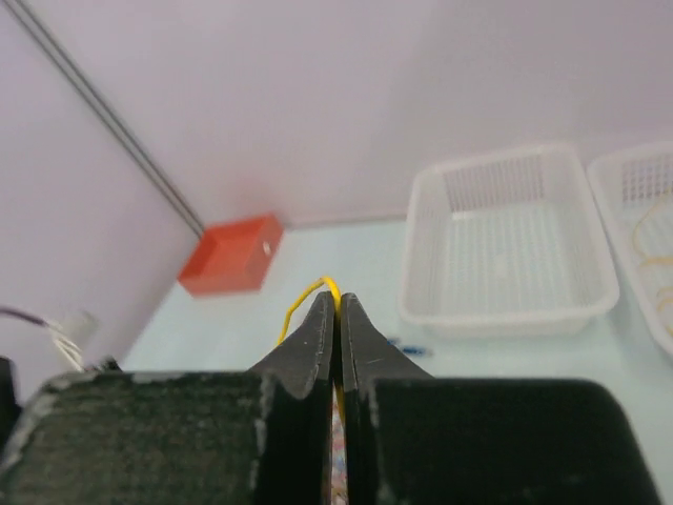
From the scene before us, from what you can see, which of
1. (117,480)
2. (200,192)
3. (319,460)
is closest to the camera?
(117,480)

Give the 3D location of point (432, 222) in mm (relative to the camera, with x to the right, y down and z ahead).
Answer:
(163, -58, 734)

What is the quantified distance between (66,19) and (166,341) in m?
0.650

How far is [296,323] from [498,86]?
20.53 inches

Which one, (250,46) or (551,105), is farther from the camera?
(250,46)

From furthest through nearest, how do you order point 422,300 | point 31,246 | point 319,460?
point 31,246
point 422,300
point 319,460

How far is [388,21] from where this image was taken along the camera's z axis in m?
0.605

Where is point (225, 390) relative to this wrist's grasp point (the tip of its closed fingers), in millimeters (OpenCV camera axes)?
(-8, -6, -116)

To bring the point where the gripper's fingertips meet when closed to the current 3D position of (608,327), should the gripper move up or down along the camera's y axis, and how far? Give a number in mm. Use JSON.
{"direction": "down", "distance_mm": 78}

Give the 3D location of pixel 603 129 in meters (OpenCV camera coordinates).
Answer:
(0.407, -0.195, 0.632)

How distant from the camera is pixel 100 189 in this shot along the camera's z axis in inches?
35.28

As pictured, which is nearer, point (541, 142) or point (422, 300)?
point (422, 300)

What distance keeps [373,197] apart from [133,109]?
0.555 meters

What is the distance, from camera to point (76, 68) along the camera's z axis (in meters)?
0.840

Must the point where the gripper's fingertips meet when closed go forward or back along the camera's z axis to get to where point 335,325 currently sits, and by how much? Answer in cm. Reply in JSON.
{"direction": "back", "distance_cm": 4.1}

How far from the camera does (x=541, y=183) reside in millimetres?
706

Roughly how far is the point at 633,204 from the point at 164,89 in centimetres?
86.6

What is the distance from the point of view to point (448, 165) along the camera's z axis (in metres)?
0.741

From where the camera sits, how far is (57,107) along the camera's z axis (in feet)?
2.708

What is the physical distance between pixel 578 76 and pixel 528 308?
1.127 ft

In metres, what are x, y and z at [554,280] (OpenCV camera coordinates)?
(0.317, 0.037, 0.607)

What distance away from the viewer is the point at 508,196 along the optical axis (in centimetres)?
73.5

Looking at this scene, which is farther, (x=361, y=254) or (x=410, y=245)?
(x=361, y=254)

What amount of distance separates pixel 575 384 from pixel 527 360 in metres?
0.577

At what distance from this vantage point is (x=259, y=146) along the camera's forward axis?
85.4cm

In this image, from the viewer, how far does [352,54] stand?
0.656m

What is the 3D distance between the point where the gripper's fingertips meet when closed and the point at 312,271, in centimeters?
69.4
